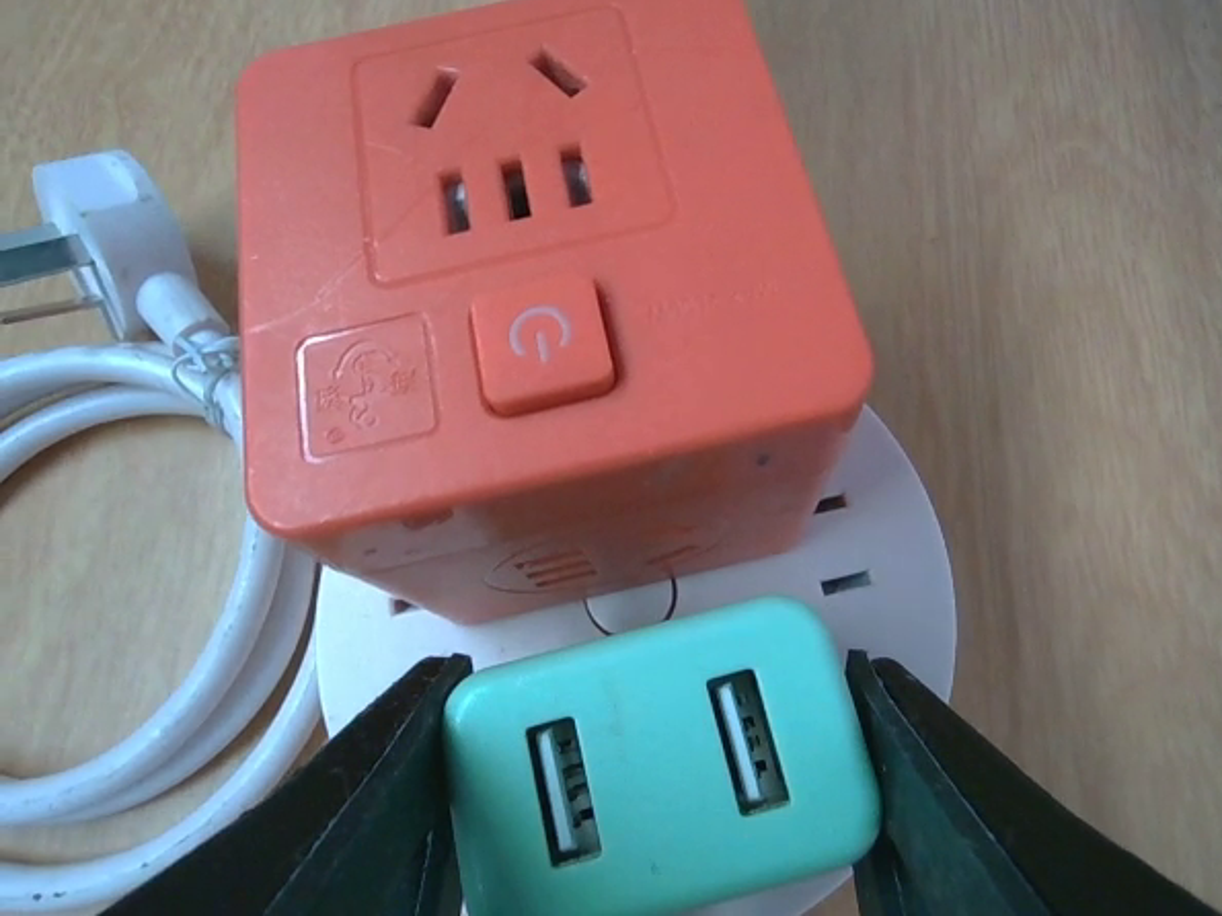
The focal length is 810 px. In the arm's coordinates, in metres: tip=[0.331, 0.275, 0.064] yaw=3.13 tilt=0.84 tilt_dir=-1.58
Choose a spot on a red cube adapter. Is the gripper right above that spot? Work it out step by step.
Red cube adapter: at (535, 282)
Going straight down, the gripper lands at: (656, 703)
Offset right in the picture ≈ -0.010 m
Offset up in the picture ≈ 0.036 m
Picture right, in the arm's axes = (cos(yaw), sin(yaw)) = (cos(3.13), sin(3.13)) = (-1.000, 0.012)
Picture up, in the arm's axes = (-sin(yaw), cos(yaw)) = (-0.012, -1.000)
Move = offset right · picture right + offset up · picture up = -0.010 · (-1.000, 0.012) + 0.036 · (-0.012, -1.000) = (0.010, -0.036) m
Target = tip + move = (0.331, 0.275) + (0.010, -0.036) = (0.341, 0.239) m
Length of the move = √(0.010² + (-0.036)²) = 0.037 m
Lined up (within 0.02 m)? 0.037 ≥ 0.02, so no
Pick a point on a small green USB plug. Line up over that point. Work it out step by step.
Small green USB plug: at (662, 781)
Going straight down, the gripper lands at: (656, 703)
Offset right in the picture ≈ 0.001 m
Offset up in the picture ≈ -0.007 m
Picture right, in the arm's axes = (cos(yaw), sin(yaw)) = (cos(3.13), sin(3.13)) = (-1.000, 0.012)
Picture up, in the arm's axes = (-sin(yaw), cos(yaw)) = (-0.012, -1.000)
Move = offset right · picture right + offset up · picture up = 0.001 · (-1.000, 0.012) + (-0.007) · (-0.012, -1.000) = (-0.001, 0.007) m
Target = tip + move = (0.331, 0.275) + (-0.001, 0.007) = (0.330, 0.282) m
Length of the move = √((-0.001)² + 0.007²) = 0.007 m
Lined up to begin with (within 0.02 m)? 0.007 < 0.02, so yes
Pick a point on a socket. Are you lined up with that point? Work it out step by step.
Socket: at (904, 549)
Going straight down, the gripper lands at: (656, 703)
Offset right in the picture ≈ 0.038 m
Offset up in the picture ≈ 0.023 m
Picture right, in the arm's axes = (cos(yaw), sin(yaw)) = (cos(3.13), sin(3.13)) = (-1.000, 0.012)
Picture up, in the arm's axes = (-sin(yaw), cos(yaw)) = (-0.012, -1.000)
Move = offset right · picture right + offset up · picture up = 0.038 · (-1.000, 0.012) + 0.023 · (-0.012, -1.000) = (-0.038, -0.023) m
Target = tip + move = (0.331, 0.275) + (-0.038, -0.023) = (0.293, 0.252) m
Length of the move = √((-0.038)² + (-0.023)²) = 0.044 m
Lined up (within 0.02 m)? 0.044 ≥ 0.02, so no
